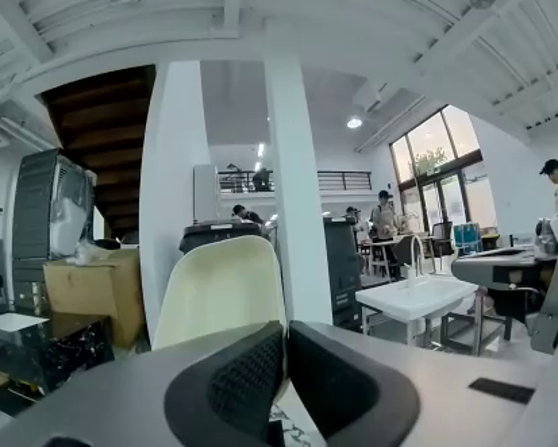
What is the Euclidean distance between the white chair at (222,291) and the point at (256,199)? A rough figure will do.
About 222 in, straight-line.
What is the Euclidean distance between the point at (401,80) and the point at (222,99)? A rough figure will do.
About 158 in, straight-line.
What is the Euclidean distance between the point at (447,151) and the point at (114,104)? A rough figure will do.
About 276 in, straight-line.
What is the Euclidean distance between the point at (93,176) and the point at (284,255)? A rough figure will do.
About 80 in, straight-line.
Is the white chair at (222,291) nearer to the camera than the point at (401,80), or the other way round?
The white chair at (222,291), I think.
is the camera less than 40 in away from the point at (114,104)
No.
